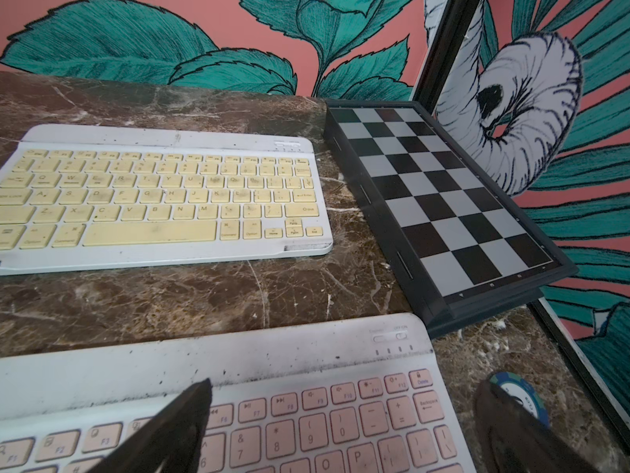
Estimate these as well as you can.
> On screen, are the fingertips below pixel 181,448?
No.
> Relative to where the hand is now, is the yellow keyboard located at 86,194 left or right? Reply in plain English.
The lateral correction needed for the yellow keyboard located at 86,194 is to the left.
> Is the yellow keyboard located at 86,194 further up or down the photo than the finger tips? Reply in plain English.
The yellow keyboard located at 86,194 is further up in the photo.
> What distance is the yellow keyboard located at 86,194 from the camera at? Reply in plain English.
The estimated depth of the yellow keyboard located at 86,194 from the camera is 20.6 cm.
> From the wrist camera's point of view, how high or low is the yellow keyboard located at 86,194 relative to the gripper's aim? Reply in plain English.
In the gripper's frame, the yellow keyboard located at 86,194 sits relative to its pointing line, up or down, at 2.8 cm up.
